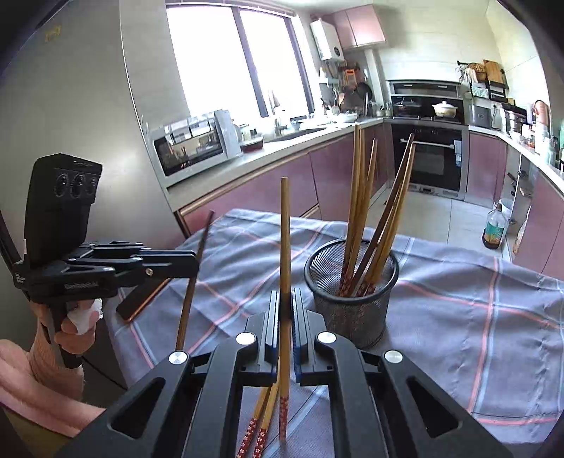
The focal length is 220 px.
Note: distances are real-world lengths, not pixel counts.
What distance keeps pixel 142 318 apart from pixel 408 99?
281.3cm

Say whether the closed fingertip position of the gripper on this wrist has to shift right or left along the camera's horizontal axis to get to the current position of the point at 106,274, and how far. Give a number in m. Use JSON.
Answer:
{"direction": "left", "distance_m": 0.115}

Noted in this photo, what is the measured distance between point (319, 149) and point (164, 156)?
32.21 inches

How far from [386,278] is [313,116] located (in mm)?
2341

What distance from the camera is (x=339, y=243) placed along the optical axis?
0.230 metres

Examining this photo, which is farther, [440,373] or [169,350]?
[169,350]

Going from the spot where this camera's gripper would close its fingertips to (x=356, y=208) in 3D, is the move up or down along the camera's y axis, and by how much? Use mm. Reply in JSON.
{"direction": "up", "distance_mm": 72}

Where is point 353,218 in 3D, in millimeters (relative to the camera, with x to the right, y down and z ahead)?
(72, -26, 214)

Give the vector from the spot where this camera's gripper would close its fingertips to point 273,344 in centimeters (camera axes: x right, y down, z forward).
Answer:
(-0.5, 0.4, -4.9)

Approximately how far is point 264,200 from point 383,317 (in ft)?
2.572

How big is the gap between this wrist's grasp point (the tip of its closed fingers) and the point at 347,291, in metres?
0.110

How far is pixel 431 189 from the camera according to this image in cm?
187.8

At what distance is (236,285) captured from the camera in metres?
0.346

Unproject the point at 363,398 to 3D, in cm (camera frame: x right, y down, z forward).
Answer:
(2.4, 4.6, 4.9)

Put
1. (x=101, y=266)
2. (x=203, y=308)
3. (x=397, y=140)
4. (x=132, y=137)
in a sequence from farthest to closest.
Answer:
1. (x=397, y=140)
2. (x=132, y=137)
3. (x=203, y=308)
4. (x=101, y=266)

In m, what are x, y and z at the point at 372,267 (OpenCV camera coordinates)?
(0.087, 0.023, 0.199)

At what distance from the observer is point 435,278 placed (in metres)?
0.250

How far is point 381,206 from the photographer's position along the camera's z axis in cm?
191.1

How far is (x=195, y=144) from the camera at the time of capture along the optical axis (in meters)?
0.794

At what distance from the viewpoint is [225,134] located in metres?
0.835

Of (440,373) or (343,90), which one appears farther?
(343,90)

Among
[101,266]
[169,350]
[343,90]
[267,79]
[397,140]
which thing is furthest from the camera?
[343,90]

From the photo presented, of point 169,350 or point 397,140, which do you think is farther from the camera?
point 397,140

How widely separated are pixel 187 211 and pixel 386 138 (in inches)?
84.68

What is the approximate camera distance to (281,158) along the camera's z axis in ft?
3.126

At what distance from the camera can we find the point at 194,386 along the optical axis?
0.210 feet

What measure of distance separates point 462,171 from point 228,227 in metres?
2.268
